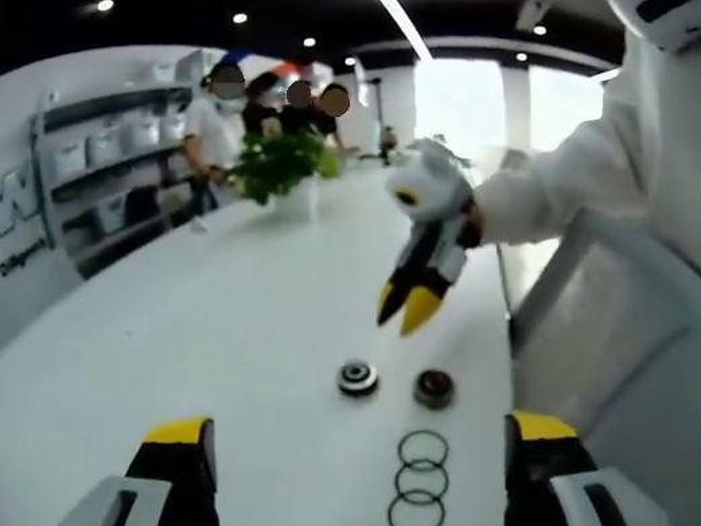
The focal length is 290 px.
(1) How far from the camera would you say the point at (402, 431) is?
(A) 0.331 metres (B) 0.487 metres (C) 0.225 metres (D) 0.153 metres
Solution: C
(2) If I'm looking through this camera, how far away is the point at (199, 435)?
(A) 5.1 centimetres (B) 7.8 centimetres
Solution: B
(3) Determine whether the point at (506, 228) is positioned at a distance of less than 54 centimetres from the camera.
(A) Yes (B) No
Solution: A
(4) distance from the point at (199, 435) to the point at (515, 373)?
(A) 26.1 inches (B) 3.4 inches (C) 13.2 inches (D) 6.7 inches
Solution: C
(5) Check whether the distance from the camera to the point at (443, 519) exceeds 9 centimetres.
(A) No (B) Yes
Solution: B
